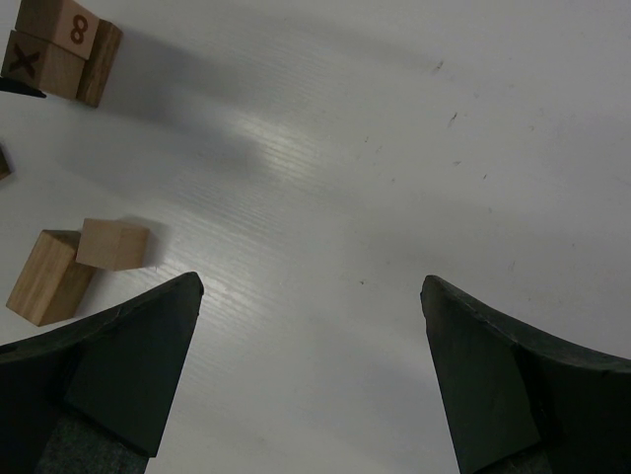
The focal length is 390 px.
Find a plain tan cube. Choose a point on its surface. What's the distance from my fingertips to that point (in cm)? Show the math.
Where the fingertips would meet: at (309, 283), depth: about 14.9 cm
Plain tan cube: at (112, 244), depth: about 25.1 cm
Ahead = object depth - fingertip depth = 25.1 - 14.9 = 10.2 cm
Right of the fingertips: about -13.2 cm
Down from the fingertips: about -1.2 cm
Total distance = sqrt(ahead^2 + right^2 + down^2) = sqrt(10.2^2 + (-13.2)^2 + (-1.2)^2) = 16.7 cm
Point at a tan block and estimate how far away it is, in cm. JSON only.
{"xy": [60, 22], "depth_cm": 23.9}
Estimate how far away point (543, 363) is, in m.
0.07
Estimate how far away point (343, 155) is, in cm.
26.1
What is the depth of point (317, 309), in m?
0.26
